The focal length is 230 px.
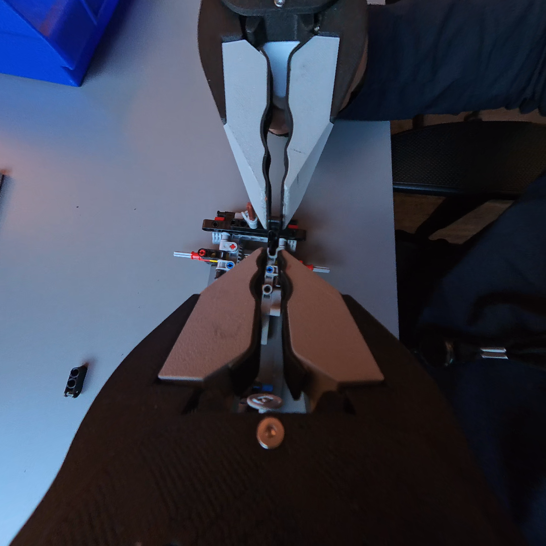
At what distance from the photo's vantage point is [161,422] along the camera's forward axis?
0.180ft

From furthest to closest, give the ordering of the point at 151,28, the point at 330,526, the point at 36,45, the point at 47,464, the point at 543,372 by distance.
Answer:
the point at 151,28 > the point at 36,45 > the point at 47,464 > the point at 543,372 > the point at 330,526

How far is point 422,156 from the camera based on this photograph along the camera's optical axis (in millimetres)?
265

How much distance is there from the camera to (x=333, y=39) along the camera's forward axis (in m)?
0.121

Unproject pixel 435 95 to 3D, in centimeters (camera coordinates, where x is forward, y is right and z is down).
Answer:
(23.1, 16.4, -17.9)

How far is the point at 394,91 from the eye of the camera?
0.224m

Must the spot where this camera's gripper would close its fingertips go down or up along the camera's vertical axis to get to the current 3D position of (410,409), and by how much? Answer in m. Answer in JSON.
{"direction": "down", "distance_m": 0.049}

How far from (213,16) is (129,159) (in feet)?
0.527

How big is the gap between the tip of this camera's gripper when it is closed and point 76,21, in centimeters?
30.2

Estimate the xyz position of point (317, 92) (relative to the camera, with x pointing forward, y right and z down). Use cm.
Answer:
(12.6, 2.4, -9.9)

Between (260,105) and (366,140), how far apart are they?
0.160m

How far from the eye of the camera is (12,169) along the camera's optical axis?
0.231 metres

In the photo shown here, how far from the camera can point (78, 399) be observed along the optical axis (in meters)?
0.188

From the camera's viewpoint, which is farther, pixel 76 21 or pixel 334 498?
pixel 76 21

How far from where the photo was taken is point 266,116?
133 millimetres

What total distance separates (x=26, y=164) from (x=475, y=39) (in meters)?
0.443

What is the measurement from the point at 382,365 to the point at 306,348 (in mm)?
22

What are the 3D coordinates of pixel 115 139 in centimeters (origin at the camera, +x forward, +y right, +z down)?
(23.9, -16.5, -13.9)

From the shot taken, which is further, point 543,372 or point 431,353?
point 431,353

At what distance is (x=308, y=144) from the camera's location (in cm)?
13.0

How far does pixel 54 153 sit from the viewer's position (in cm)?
23.5

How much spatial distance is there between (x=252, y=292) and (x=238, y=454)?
5.9 cm

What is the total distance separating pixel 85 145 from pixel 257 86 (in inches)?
8.56

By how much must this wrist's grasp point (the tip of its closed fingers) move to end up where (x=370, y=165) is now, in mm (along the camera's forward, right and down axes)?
(83, 101, -95)

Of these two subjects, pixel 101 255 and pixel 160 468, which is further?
pixel 101 255

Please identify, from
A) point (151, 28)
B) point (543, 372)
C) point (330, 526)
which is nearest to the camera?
point (330, 526)

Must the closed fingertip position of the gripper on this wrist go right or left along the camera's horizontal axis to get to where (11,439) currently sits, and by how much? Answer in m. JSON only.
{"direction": "left", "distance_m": 0.206}
